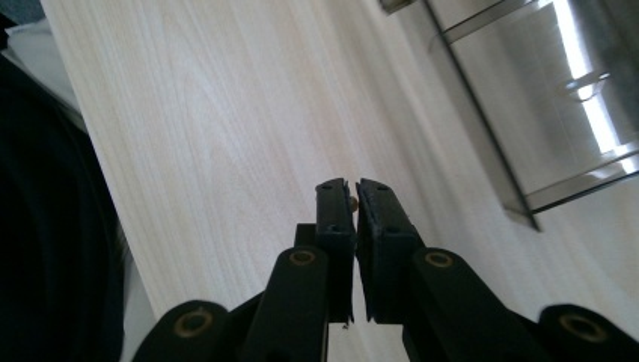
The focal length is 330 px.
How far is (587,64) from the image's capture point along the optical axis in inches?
6.21

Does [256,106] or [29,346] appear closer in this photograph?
[256,106]

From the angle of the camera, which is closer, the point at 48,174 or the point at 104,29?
the point at 104,29

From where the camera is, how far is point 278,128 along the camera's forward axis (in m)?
0.176

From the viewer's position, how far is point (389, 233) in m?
0.073

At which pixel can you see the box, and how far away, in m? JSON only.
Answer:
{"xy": [520, 113], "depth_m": 0.161}

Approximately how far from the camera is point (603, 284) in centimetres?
15.7

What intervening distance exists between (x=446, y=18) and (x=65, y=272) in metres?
0.305

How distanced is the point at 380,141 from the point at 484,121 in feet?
0.171

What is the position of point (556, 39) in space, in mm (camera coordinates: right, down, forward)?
(117, -69, 159)

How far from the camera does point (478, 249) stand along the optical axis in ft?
0.539

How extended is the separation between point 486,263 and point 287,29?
0.160 metres

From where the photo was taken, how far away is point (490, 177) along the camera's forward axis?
16.4 cm

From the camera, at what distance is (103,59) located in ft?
0.616

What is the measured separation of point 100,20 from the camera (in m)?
0.188

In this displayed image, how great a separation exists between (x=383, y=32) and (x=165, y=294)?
186mm

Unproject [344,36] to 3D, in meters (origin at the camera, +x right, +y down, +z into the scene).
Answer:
(0.013, -0.076, 0.173)

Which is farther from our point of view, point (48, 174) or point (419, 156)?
point (48, 174)
